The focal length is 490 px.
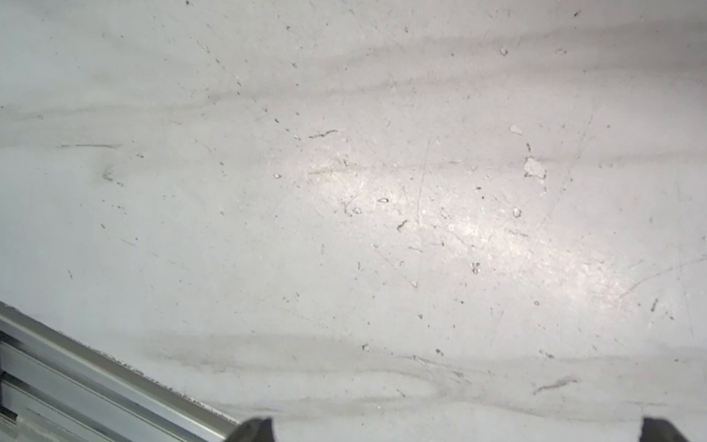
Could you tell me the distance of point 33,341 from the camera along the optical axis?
35.1 cm

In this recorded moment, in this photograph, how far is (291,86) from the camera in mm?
212

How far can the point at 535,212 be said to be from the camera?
7.17 inches

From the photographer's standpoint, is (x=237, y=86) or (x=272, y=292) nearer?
(x=237, y=86)

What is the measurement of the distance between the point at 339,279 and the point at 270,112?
76 millimetres

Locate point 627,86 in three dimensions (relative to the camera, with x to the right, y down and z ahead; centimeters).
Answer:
(9.4, -4.3, 15.2)

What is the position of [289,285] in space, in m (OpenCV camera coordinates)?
(-0.027, 0.027, 0.249)

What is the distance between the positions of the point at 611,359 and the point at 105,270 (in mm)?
259

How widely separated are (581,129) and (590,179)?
0.018 m

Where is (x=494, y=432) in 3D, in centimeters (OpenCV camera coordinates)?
(6.6, 8.9, 22.6)

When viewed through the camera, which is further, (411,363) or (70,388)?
(70,388)

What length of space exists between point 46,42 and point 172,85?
7.2 centimetres

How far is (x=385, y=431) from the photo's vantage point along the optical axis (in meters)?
0.254

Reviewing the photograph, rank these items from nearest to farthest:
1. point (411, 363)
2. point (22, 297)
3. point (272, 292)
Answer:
point (411, 363) → point (272, 292) → point (22, 297)

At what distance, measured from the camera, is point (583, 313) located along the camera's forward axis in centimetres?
18.7

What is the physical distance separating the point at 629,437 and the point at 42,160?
0.311 m

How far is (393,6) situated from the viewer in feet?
0.593

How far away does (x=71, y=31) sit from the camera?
0.837 feet

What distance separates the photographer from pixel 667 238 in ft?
0.533

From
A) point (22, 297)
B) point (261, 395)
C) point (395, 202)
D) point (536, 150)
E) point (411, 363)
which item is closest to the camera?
point (536, 150)

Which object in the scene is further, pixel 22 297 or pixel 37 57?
pixel 22 297

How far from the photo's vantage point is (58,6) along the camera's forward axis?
254mm

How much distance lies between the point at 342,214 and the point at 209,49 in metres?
0.087
